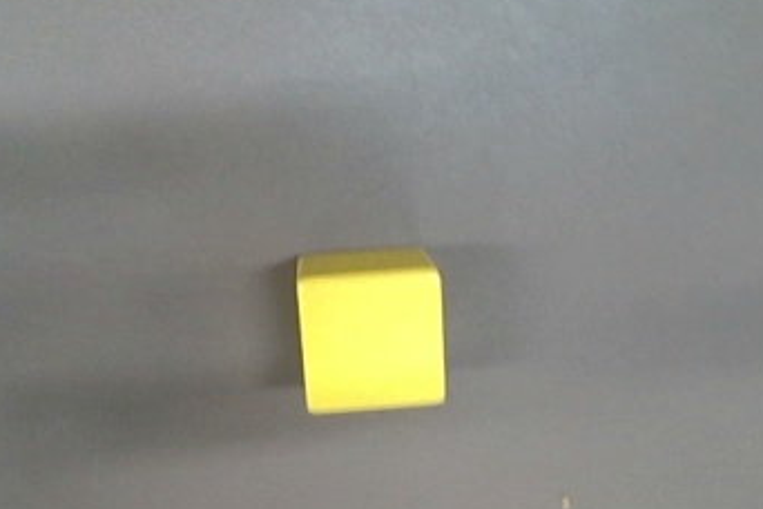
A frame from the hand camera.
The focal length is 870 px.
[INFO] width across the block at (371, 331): 2.0 inches
